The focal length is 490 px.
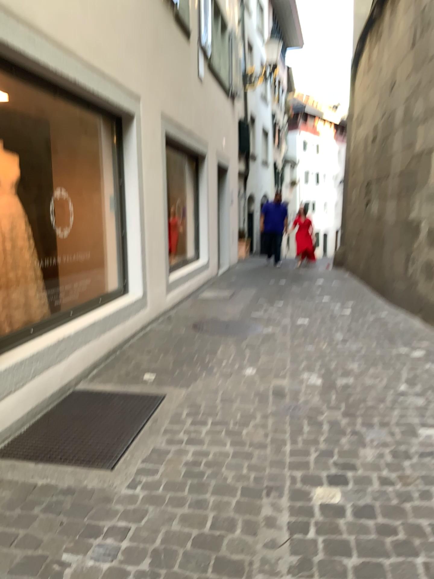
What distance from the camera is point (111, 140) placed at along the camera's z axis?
455 cm

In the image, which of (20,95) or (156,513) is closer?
(156,513)

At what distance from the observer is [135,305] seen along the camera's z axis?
179 inches

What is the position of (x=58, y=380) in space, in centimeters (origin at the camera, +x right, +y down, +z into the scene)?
(-101, 62, 312)

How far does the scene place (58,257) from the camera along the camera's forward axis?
137 inches

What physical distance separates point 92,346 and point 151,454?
1420 mm

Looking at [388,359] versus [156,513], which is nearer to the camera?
[156,513]

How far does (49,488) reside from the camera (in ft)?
7.13

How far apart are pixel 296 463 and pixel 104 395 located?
56.3 inches

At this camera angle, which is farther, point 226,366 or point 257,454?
point 226,366

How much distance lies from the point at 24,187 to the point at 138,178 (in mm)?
1026

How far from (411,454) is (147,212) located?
10.7 ft

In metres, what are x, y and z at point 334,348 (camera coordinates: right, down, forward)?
(1.00, 0.55, 4.10)

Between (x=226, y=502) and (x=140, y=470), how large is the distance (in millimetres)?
482

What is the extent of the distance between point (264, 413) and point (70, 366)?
4.43ft

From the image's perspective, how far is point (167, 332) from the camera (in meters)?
4.72

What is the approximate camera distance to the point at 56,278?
11.3 feet

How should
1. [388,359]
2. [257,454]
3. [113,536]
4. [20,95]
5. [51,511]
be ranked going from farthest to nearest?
[388,359] > [20,95] > [257,454] > [51,511] > [113,536]

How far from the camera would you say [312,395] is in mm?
3178

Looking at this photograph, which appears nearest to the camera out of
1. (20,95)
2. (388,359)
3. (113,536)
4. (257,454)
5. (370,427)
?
(113,536)

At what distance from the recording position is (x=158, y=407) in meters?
3.03

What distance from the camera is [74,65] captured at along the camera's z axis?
3.29 metres

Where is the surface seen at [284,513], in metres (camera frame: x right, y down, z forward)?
(0.28, 0.92, 1.94)
